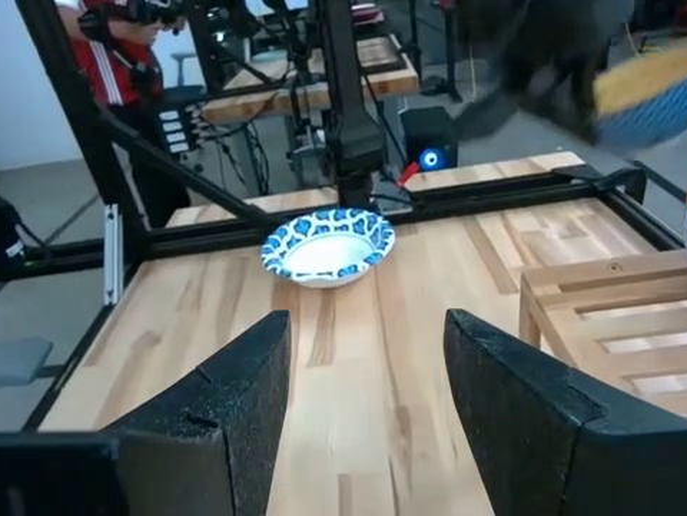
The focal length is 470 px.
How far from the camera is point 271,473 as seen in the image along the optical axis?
0.087 m

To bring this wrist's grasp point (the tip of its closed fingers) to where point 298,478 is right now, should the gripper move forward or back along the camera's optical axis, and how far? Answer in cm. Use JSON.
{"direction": "forward", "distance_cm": 28.7}

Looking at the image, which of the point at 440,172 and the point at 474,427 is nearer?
the point at 474,427

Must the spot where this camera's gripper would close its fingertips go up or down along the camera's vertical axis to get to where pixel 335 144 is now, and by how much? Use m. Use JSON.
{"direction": "up", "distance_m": 0.182}

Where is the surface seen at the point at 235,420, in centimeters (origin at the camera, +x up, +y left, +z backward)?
(-2.2, 1.4, -6.1)

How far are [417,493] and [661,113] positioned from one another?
0.335 m

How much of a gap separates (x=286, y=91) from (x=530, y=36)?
148.7 cm

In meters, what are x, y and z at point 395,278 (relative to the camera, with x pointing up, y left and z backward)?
(-0.027, -0.069, -0.623)

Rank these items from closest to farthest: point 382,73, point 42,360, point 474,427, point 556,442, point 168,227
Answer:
1. point 556,442
2. point 474,427
3. point 42,360
4. point 168,227
5. point 382,73

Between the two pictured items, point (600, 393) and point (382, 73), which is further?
point (382, 73)

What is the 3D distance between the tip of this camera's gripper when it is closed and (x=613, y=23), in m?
0.319

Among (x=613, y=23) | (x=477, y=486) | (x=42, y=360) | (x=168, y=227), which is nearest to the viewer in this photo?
(x=613, y=23)

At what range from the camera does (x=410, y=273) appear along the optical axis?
0.631m

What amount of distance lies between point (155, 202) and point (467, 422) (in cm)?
256.6

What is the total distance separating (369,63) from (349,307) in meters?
1.608

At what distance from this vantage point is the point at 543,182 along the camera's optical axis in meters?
0.773

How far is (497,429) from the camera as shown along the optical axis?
0.082 meters

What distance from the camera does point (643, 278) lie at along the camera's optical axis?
0.298 m

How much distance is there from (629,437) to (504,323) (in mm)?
491

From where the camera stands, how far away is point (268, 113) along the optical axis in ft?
5.747

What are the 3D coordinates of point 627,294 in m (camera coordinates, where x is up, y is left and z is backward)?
(-0.022, -0.174, -0.288)

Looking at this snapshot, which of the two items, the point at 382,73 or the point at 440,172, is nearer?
the point at 440,172

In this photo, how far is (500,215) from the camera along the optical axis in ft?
2.380

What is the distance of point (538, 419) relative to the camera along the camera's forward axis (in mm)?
70

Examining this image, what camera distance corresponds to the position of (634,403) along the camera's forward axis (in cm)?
6.6

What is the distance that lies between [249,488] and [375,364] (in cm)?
43.7

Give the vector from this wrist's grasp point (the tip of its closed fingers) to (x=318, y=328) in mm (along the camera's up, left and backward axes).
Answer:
(-66, 38, -449)
